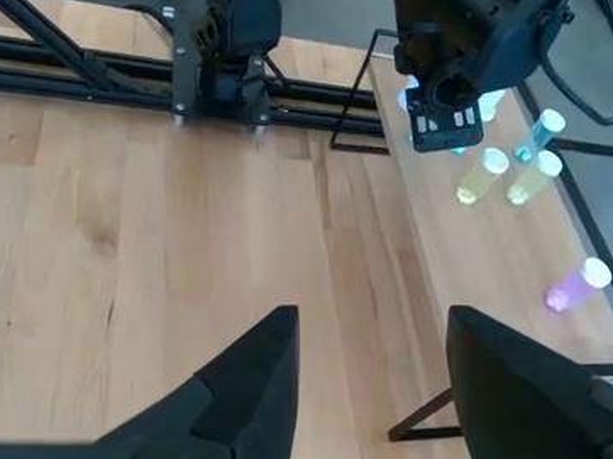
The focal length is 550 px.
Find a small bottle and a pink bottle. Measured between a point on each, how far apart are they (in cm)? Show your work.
Small bottle: at (493, 161), depth ≈ 51.5 cm
Pink bottle: at (591, 278), depth ≈ 47.2 cm
Difference across the image ≈ 13.0 cm
Depth difference = 51.5 − 47.2 = 4.3 cm
Straight-line distance = √(difference across the image² + depth difference²) = √(13.0² + 4.3²) = 13.7 cm
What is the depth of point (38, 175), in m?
0.60
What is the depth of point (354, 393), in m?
0.57
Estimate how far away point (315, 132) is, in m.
0.77
